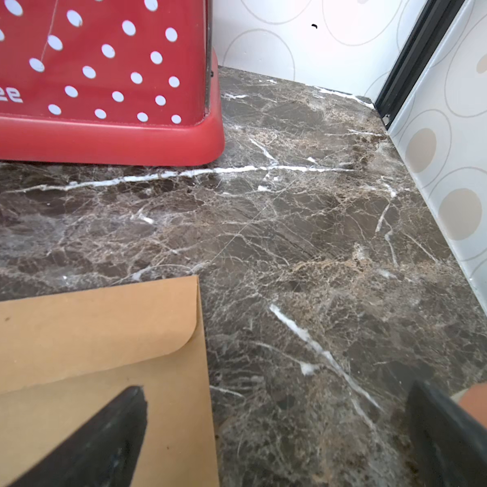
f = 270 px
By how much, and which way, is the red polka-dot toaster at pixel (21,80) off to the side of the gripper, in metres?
0.143 metres to the left.
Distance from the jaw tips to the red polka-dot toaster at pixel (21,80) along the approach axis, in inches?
~4.2 inches.
